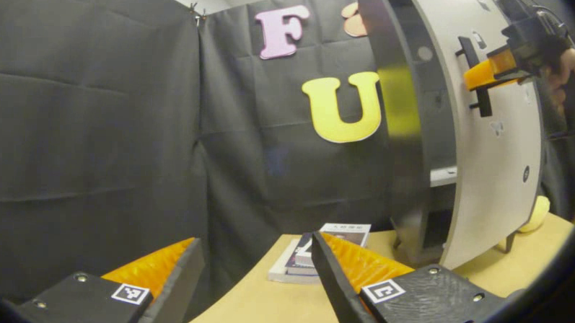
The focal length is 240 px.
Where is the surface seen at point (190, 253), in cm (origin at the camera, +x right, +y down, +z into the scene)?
(-5.7, 6.9, 12.6)

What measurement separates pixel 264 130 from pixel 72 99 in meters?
0.845

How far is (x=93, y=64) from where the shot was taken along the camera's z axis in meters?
0.510

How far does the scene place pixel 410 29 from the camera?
654mm

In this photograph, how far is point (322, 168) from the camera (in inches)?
41.99

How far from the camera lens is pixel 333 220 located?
1092 mm

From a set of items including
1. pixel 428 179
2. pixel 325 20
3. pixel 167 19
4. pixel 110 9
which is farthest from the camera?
pixel 325 20

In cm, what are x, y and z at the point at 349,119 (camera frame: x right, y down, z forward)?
(29.1, -21.2, 102.4)

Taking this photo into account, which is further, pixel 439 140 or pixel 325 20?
pixel 325 20

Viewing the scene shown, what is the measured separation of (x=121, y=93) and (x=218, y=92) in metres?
0.528

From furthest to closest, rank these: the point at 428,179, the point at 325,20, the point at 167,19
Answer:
the point at 325,20 > the point at 167,19 > the point at 428,179

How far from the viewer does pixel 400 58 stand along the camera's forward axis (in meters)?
0.458

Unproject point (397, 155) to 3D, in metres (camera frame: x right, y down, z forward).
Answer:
(0.356, -0.010, 0.690)

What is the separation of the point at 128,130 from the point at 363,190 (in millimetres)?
1037

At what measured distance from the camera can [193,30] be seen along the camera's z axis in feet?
3.494

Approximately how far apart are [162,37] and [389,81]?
102.7 centimetres

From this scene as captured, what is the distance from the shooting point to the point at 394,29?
41.8cm

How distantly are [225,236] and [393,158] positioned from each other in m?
0.956

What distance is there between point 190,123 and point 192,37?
602mm

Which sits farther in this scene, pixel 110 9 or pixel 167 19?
pixel 167 19

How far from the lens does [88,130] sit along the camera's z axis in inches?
20.50

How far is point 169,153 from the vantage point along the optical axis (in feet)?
2.892

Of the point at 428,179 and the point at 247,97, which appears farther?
the point at 247,97
